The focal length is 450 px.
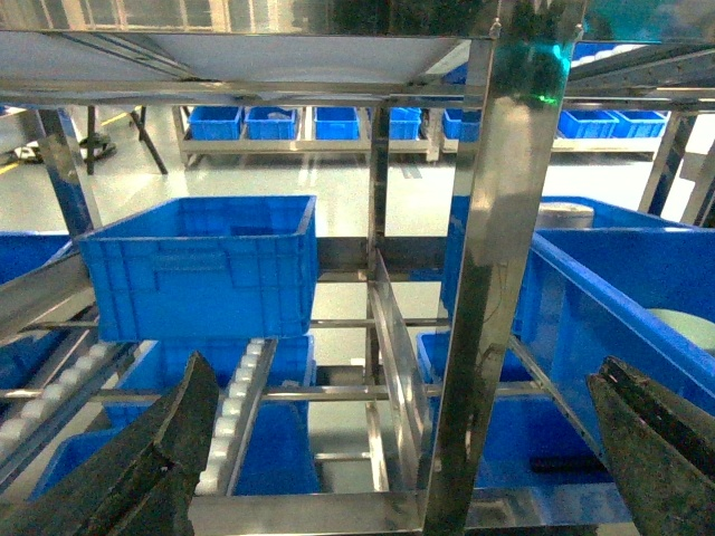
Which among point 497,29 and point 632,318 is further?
point 632,318

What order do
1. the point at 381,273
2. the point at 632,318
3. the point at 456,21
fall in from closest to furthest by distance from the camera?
the point at 456,21
the point at 632,318
the point at 381,273

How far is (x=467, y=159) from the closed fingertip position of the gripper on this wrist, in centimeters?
16.8

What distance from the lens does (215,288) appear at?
2.132ft

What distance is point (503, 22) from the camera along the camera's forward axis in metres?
0.194

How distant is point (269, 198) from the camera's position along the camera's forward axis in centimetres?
102.3

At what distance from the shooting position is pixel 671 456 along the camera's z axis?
74 mm

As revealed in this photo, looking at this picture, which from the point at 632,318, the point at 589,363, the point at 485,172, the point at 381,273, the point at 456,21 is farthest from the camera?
the point at 381,273

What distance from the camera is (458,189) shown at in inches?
10.44

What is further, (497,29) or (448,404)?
(448,404)

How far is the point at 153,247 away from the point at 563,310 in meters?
0.541

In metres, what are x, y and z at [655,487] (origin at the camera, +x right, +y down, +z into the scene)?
(0.050, 0.037, 0.079)

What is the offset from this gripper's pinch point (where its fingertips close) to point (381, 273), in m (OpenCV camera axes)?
(0.012, -0.029, 0.797)

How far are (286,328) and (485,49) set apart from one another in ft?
1.778

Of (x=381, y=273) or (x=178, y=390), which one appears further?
(x=381, y=273)

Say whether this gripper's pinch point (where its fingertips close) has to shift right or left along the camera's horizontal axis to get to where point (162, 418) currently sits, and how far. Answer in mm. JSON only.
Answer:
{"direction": "left", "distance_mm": 46}

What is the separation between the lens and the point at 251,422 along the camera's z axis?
1.825 ft

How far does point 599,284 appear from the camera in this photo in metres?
0.442

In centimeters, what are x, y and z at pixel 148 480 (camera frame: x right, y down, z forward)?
(-3.8, 3.5, 7.5)

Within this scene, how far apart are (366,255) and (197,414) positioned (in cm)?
98.8

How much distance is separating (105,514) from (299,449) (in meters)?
0.924

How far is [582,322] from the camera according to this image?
485mm

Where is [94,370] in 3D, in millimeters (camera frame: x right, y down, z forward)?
(-392, 134, 632)

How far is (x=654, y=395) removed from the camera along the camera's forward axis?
8.4cm

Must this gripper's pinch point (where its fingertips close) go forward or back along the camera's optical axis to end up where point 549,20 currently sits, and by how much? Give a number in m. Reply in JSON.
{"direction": "forward", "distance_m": 0.094}

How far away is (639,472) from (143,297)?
680mm

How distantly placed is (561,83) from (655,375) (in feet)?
0.881
